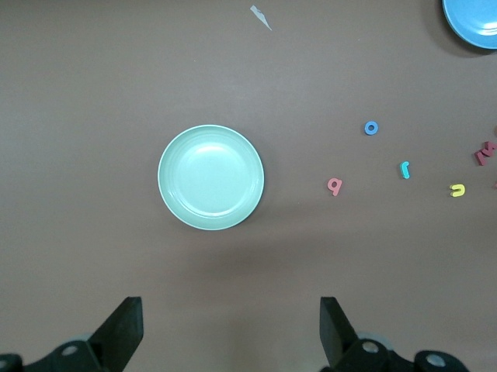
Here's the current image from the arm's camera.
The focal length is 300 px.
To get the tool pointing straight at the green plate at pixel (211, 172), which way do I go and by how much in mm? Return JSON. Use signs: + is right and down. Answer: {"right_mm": -66, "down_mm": -58}
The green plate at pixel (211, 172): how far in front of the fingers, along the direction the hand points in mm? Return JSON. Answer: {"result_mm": 420}
